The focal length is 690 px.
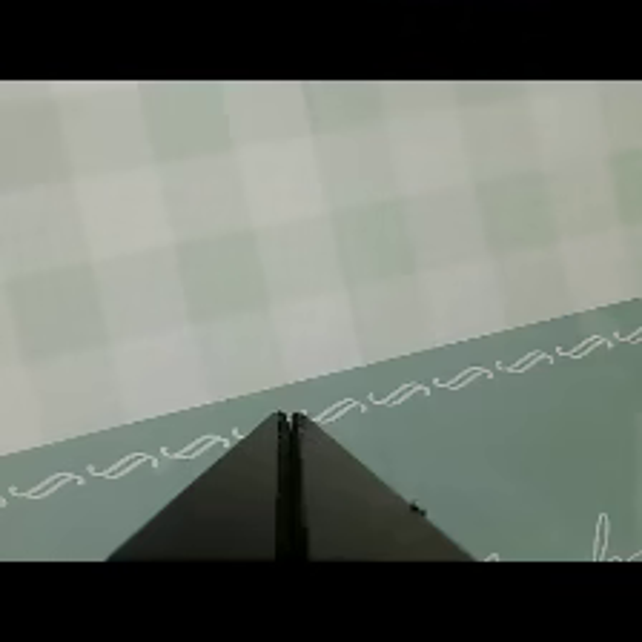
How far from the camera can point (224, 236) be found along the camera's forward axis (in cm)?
33.4

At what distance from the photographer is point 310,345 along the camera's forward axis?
34.0cm

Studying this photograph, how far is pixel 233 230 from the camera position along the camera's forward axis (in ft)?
1.100

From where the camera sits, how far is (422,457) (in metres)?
0.349

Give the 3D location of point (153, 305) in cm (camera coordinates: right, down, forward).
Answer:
(-6.9, -1.3, 32.8)

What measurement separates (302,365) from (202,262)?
7.0 centimetres

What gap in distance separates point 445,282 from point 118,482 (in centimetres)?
18.9

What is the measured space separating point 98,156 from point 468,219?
18.6cm

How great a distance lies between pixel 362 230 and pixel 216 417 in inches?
4.62

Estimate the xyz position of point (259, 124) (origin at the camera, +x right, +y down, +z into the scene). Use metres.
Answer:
(-0.020, -0.102, 0.339)

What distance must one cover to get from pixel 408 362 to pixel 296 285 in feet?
0.226

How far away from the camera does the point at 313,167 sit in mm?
343

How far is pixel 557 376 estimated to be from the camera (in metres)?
0.363

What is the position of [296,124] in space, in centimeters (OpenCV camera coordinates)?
(-0.1, -10.3, 34.2)

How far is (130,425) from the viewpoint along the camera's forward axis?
32.5 centimetres

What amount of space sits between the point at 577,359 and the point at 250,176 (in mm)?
196

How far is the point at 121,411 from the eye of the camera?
0.324m

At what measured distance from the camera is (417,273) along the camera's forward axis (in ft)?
1.150
